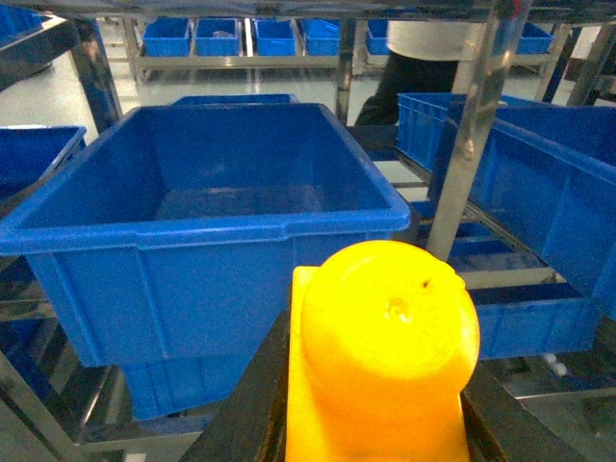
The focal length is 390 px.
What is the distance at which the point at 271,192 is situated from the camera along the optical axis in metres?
0.777

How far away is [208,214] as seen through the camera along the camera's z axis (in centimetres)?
71.2

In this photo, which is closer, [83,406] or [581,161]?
[581,161]

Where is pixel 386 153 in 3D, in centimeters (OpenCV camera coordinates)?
(22.1, -27.8, 122.2)

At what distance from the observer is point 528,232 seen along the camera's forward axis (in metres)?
0.624

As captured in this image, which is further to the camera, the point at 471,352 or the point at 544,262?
the point at 544,262

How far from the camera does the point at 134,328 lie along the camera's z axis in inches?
14.89

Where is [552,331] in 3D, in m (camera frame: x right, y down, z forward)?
(0.587, 0.223, 0.956)

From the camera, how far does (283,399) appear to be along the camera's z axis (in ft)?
0.225

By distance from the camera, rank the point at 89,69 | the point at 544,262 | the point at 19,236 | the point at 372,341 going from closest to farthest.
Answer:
the point at 372,341, the point at 19,236, the point at 544,262, the point at 89,69

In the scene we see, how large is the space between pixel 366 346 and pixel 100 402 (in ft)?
3.259

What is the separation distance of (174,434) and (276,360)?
2.778 ft

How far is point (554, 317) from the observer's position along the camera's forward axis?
3.040ft

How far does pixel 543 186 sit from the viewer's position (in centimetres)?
57.7

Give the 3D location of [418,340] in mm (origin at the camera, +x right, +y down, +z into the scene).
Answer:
(16, 16, 62)

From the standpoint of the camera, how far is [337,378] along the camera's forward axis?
0.211 feet

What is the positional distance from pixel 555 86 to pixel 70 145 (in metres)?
1.428

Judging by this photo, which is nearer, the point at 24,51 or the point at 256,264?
the point at 256,264

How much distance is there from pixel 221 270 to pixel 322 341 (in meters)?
0.297

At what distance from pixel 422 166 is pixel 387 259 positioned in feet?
3.329

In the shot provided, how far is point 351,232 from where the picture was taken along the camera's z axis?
1.121 ft

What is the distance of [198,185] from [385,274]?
2.529 ft

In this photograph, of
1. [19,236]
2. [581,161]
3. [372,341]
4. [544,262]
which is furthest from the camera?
[544,262]
